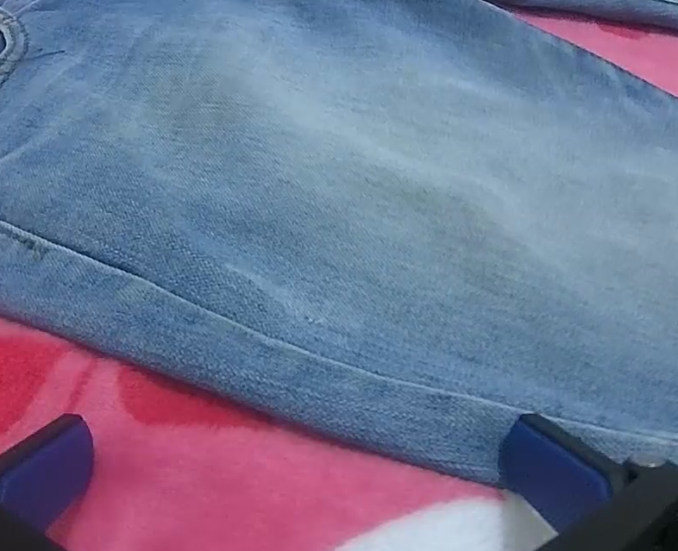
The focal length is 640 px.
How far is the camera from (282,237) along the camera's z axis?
18.8 centimetres

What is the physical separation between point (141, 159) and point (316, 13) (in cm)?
11.4

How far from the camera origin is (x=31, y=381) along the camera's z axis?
0.531ft

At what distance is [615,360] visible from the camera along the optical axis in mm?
163

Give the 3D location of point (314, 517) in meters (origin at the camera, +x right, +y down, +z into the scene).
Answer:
(-0.005, 0.056, 0.142)

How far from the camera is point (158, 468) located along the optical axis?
0.150 metres

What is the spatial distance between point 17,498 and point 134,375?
0.070m

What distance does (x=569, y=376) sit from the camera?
0.160 m

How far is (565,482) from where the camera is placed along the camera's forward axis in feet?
0.369

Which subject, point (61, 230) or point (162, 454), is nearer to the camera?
point (162, 454)

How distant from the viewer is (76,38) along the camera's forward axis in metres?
0.262

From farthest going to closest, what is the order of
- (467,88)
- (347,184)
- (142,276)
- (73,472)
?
(467,88) → (347,184) → (142,276) → (73,472)

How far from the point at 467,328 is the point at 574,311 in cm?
3.2

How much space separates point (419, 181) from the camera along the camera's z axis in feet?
0.659

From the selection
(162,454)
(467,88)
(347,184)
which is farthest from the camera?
(467,88)

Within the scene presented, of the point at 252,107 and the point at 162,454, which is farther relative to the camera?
the point at 252,107

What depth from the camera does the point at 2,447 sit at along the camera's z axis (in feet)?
0.480

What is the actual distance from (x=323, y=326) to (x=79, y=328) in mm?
68

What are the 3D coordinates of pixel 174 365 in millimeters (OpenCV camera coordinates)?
(-42, 23, 162)

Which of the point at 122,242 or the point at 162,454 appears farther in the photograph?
the point at 122,242

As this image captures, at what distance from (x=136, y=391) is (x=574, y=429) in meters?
0.113

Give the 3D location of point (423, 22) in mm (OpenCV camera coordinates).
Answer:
(37, -106, 256)
